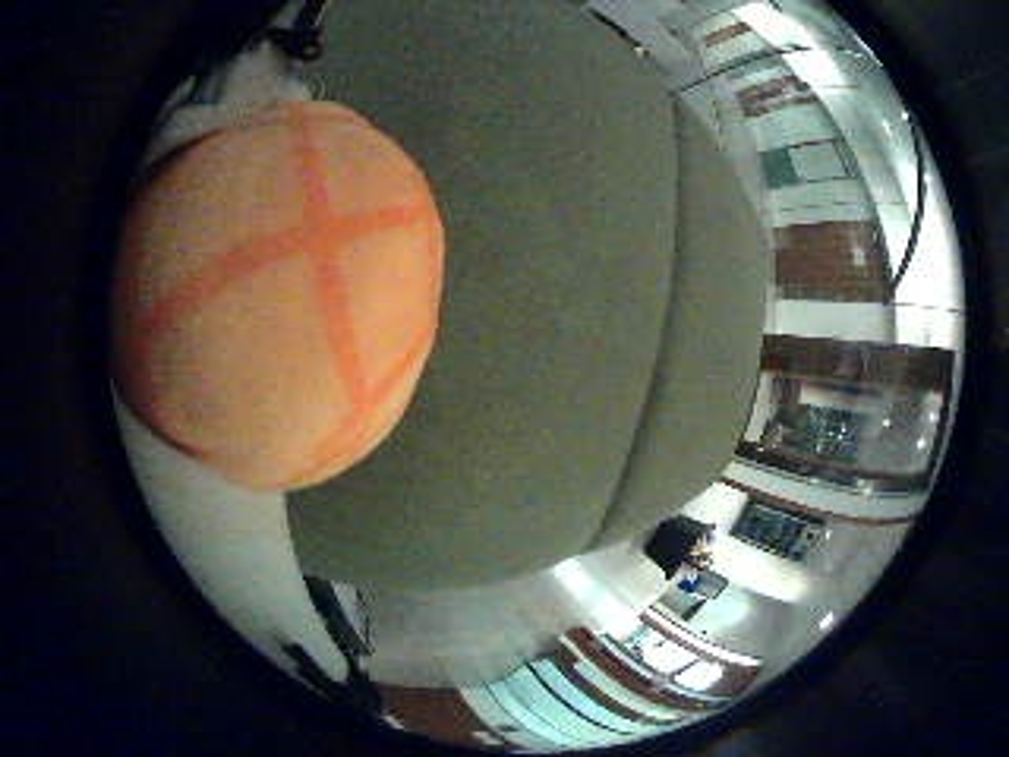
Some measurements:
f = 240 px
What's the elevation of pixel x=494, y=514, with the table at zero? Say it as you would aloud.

zero centimetres

